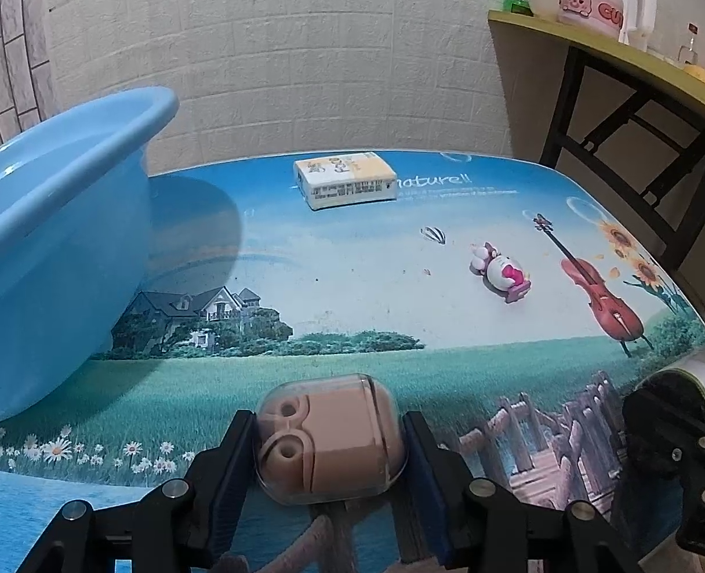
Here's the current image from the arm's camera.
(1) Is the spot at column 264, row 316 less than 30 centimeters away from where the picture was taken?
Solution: Yes.
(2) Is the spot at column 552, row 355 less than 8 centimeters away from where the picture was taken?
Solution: No.
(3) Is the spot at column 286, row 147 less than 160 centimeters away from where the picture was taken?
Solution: Yes.
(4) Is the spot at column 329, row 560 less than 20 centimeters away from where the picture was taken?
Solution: Yes.
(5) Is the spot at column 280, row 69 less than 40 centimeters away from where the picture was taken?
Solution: No.
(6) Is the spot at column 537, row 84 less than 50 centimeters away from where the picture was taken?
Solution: No.
